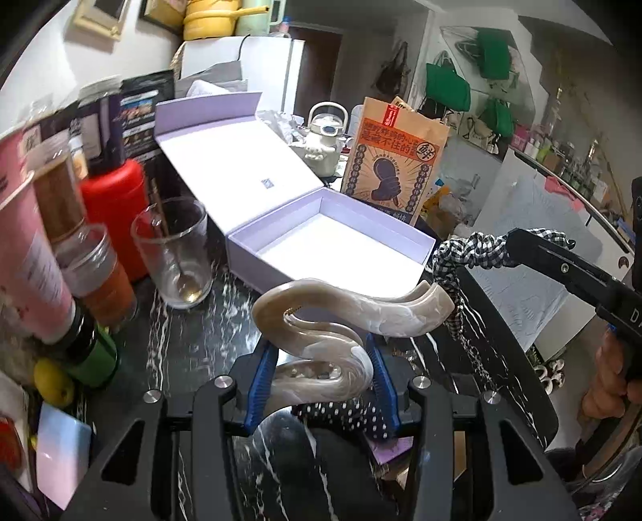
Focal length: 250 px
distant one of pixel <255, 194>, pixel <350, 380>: Pixel <255, 194>
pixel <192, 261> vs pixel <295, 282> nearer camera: Pixel <295, 282>
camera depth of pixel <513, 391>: 23.5cm
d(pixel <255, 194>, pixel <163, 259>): 17.5cm
